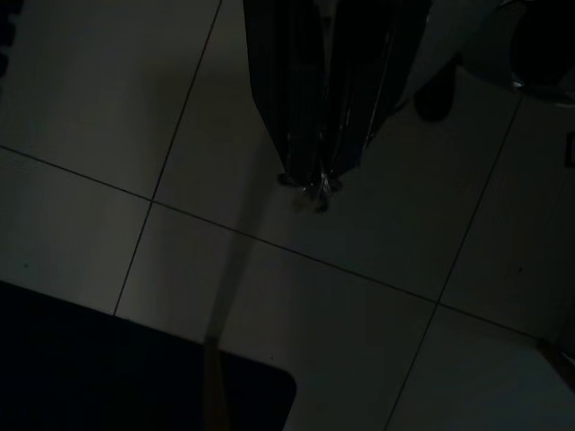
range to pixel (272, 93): 74 mm
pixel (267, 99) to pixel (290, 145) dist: 12 mm
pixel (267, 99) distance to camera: 76 mm
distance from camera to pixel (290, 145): 84 mm
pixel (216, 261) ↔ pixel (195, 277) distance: 56 mm
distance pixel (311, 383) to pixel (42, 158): 738 mm
